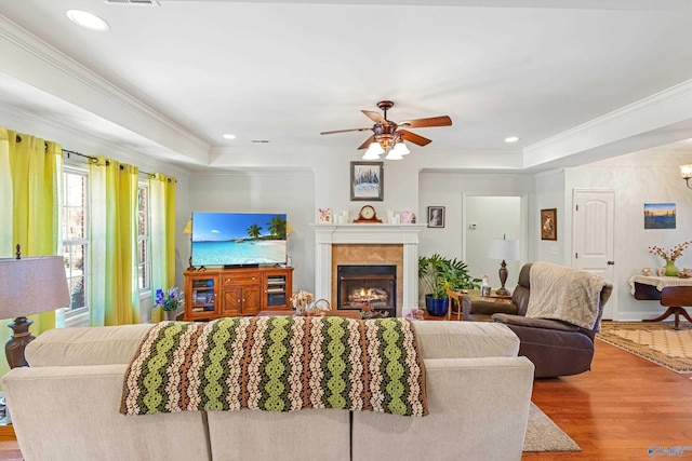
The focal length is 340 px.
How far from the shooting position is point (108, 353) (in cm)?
136

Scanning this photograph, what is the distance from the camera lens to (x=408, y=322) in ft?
4.83

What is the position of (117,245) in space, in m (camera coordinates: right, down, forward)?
(-2.44, 0.16, 3.59)

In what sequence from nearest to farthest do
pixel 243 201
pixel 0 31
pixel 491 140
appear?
pixel 0 31, pixel 491 140, pixel 243 201

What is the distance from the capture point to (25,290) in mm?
1473

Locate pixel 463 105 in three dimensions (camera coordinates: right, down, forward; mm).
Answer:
(1086, -1161, 3123)

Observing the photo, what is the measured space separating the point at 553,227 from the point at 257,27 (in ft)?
16.5

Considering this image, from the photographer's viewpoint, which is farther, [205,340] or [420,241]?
[420,241]

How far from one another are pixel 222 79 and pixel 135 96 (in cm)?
97

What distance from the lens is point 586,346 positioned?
113 inches

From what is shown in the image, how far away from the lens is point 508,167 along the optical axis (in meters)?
5.08

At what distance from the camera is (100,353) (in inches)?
53.6

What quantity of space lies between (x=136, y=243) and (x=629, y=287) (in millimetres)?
6716

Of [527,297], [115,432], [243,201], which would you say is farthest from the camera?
[243,201]

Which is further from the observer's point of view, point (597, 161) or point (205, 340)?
point (597, 161)

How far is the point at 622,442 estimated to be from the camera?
7.16 ft

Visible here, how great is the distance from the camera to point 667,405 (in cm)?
262

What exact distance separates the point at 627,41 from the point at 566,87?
27.2 inches

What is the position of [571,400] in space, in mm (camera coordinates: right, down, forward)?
(1810, 1363, 2709)

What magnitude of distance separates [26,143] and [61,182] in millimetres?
405

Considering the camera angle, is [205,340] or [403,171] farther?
[403,171]

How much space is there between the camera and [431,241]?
18.8 ft

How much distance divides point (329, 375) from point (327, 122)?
2.95 metres
